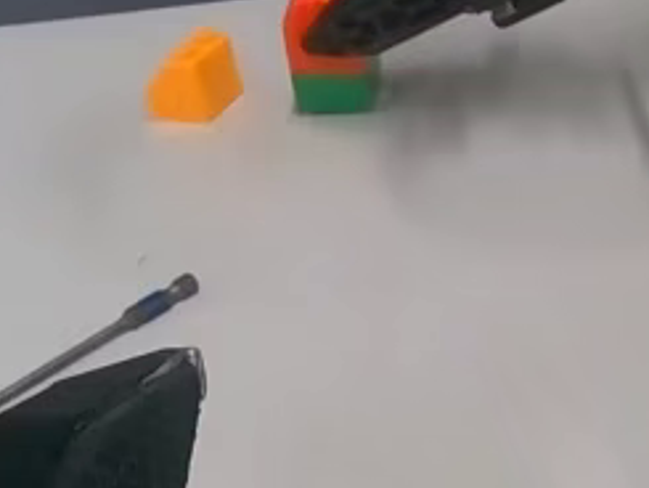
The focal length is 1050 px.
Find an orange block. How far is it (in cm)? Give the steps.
Position in the image: (197, 83)
Endpoints: (162, 117), (231, 48)
Size in pixels = √((231 − 162)² + (117 − 48)²) = 98 px
Actual size ≈ 4.2 cm
Distance = focal length × actual size / size in pixels = 1050 × 4.2 / 98 = 45.0 cm
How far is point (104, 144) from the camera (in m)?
0.44
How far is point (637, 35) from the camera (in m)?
0.46
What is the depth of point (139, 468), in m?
0.09
